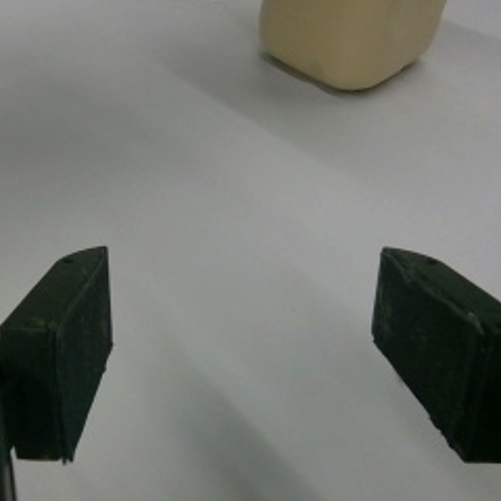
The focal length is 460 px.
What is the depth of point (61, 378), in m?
0.070
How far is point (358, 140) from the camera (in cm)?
22.9
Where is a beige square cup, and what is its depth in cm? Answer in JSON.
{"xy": [347, 40], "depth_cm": 22.7}
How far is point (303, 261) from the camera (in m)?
0.181
